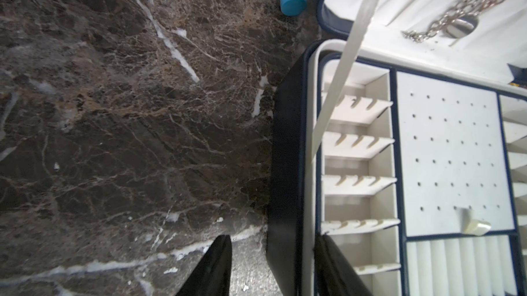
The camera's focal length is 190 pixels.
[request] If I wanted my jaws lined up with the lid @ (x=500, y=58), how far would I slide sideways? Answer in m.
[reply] right 0.199m
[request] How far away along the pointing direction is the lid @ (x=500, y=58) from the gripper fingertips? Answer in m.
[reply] 0.116m
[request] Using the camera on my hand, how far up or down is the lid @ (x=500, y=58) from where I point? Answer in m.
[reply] up 0.066m
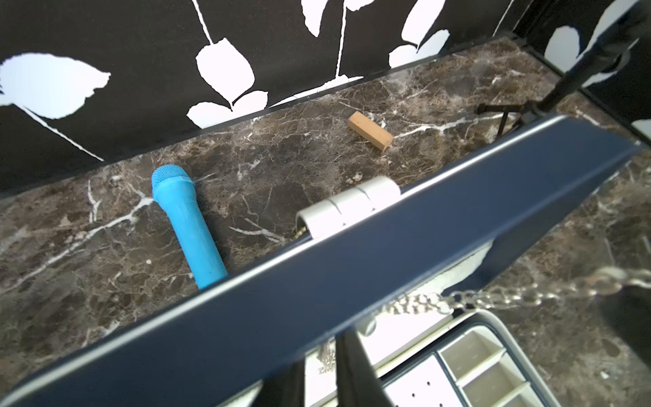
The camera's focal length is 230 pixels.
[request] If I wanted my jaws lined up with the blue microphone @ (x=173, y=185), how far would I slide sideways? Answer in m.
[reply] left 0.184m
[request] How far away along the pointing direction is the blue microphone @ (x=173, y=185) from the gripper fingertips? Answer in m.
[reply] 0.199m
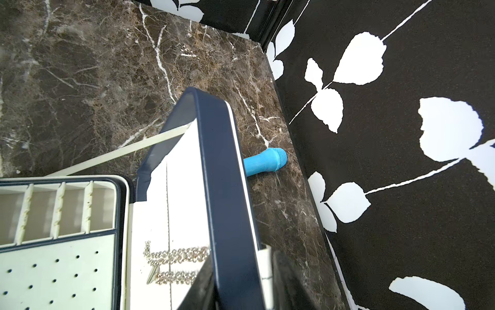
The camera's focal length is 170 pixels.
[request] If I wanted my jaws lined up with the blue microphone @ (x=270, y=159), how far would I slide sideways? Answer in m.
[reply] right 0.049m
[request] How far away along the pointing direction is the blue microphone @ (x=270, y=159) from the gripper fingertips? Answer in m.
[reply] 0.247m
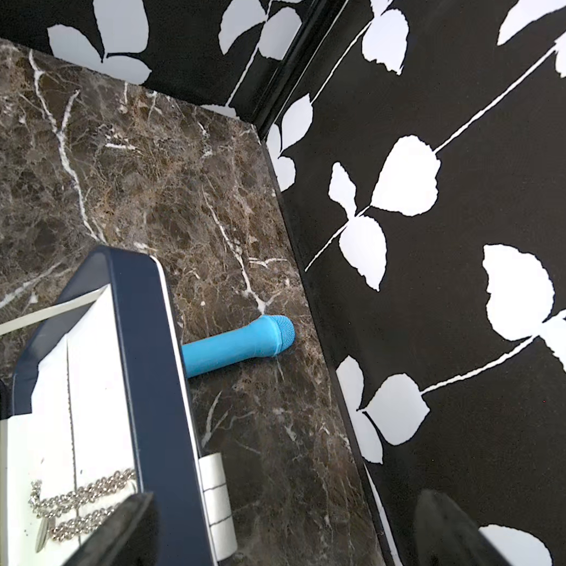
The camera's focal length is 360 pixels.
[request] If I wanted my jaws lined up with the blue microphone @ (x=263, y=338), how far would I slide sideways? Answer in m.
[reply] left 0.025m
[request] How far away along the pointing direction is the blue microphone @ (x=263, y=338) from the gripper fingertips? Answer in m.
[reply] 0.294m
